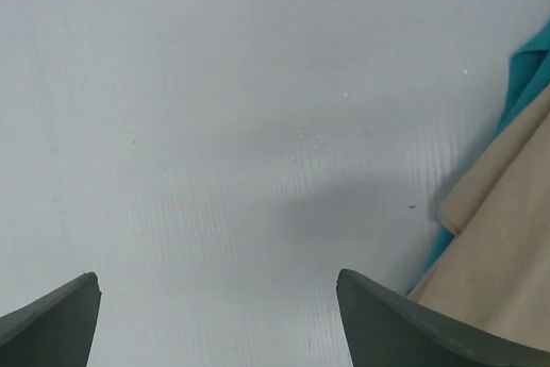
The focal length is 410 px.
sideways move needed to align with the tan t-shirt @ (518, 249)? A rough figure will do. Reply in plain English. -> It's 171 mm right.
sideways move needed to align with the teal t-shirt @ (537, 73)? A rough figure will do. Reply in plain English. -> It's 183 mm right.
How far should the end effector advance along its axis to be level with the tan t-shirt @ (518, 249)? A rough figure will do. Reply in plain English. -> Still 60 mm.
